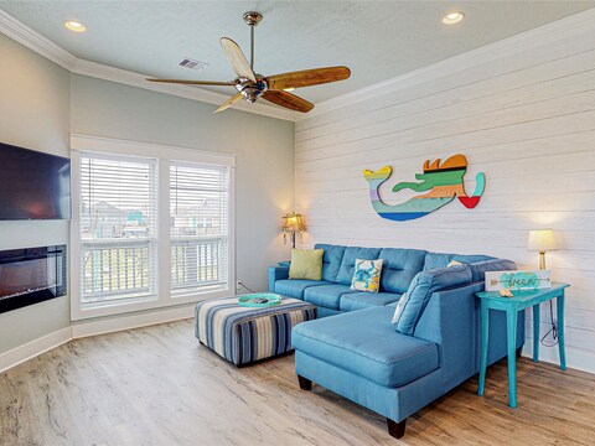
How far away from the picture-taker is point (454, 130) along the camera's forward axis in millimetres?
4115

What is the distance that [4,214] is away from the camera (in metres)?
3.21

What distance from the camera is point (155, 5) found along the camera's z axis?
304 cm

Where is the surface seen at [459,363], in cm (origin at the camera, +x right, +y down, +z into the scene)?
(114, 99, 265)

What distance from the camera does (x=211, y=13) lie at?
314 cm

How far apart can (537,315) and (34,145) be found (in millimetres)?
4926

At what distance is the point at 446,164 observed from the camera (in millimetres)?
4161

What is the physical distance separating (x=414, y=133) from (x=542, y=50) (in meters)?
1.43

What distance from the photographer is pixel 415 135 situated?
14.7 feet

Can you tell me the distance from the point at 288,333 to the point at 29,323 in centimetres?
247

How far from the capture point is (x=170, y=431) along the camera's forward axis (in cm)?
235

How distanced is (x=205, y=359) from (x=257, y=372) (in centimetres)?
58

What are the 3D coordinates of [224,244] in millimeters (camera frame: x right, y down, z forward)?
(-1041, 312, 5423)

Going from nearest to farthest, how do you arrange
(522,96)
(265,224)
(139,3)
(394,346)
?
1. (394,346)
2. (139,3)
3. (522,96)
4. (265,224)

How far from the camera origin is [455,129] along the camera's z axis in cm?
410

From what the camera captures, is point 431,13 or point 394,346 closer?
point 394,346

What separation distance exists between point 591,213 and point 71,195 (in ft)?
16.4

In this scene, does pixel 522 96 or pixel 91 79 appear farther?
pixel 91 79

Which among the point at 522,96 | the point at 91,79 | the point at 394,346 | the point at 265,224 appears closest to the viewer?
the point at 394,346

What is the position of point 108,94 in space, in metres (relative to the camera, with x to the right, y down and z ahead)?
(-2.17, -1.47, 4.33)

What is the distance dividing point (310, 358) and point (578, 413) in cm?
182

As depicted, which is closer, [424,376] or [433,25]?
[424,376]

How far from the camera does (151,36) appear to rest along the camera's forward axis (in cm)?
353
